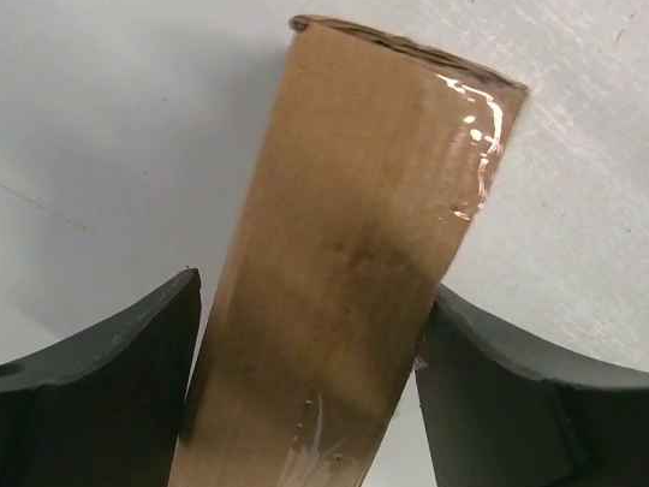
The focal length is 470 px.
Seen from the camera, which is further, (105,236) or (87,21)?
(105,236)

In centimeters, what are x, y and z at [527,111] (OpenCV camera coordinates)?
(8.1, -5.3, 18.8)

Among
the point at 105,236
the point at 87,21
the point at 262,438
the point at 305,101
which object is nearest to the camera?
the point at 305,101

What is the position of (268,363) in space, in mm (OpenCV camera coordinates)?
(-14, 30, 117)

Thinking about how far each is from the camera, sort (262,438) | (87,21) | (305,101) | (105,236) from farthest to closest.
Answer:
(105,236) → (87,21) → (262,438) → (305,101)

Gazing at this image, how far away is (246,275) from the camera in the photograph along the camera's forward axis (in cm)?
11.1

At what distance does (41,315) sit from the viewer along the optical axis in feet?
0.693

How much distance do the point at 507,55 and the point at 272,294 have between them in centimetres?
13.8

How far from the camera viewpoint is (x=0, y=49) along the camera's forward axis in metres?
0.172

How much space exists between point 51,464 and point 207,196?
136mm

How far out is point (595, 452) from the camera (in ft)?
0.204

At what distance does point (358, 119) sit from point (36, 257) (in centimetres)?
17.1

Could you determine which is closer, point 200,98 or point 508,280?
point 200,98

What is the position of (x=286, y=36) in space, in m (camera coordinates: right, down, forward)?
(-0.014, -0.079, 0.175)

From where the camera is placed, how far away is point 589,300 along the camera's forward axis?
0.219 m

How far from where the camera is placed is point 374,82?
0.099 meters

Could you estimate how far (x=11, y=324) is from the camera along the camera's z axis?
212 millimetres

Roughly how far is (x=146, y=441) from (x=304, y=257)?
0.190 feet

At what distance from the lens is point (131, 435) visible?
10.1cm

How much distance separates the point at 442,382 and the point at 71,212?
16.3 centimetres

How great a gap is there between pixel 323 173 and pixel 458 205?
0.099 ft

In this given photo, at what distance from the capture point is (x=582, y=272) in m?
0.214
